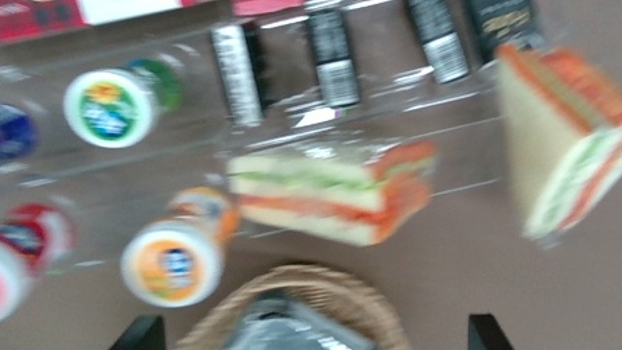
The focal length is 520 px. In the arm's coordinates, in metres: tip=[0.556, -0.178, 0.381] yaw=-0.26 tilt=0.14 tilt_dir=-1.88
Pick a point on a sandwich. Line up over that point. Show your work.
Sandwich: at (350, 191)
Spot straight below the gripper: (340, 164)
Gap right in the image ≈ 0.005 m
Gap up in the image ≈ -0.012 m
Image right, in the arm's axes = (cos(yaw), sin(yaw)) = (cos(-0.26), sin(-0.26)) = (0.966, -0.257)
Image up, in the arm's axes = (-sin(yaw), cos(yaw)) = (0.257, 0.966)
Move = gap right · image right + gap up · image up = 0.005 · (0.966, -0.257) + (-0.012) · (0.257, 0.966) = (0.002, -0.013) m
New position = tip + move = (0.556, -0.178) + (0.002, -0.013) = (0.558, -0.191) m
Length of the move = √(0.002² + (-0.013)²) = 0.013 m
Already lined up (within 0.02 m)? 0.013 < 0.02, so yes
